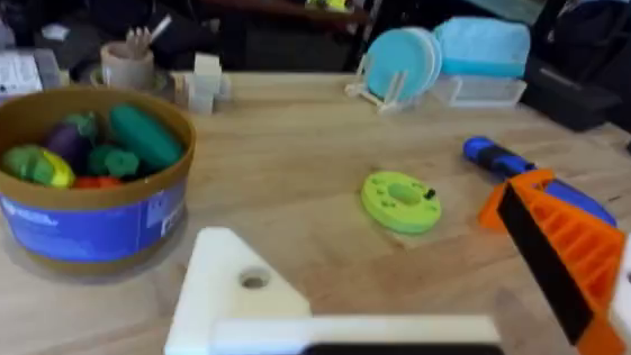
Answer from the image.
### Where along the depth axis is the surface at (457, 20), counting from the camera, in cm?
72.7 cm

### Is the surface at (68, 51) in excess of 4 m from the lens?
nope

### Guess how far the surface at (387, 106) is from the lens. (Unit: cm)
66.1 cm

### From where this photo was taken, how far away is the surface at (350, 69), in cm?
309.9 cm

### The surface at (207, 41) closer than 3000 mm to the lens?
yep

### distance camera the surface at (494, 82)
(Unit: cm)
78.9 cm

